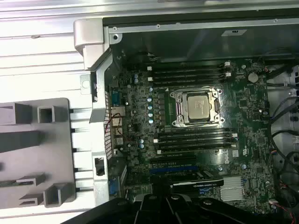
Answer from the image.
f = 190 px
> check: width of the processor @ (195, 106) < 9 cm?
yes
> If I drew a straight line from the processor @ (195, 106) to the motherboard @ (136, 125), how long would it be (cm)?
approximately 11.9 cm
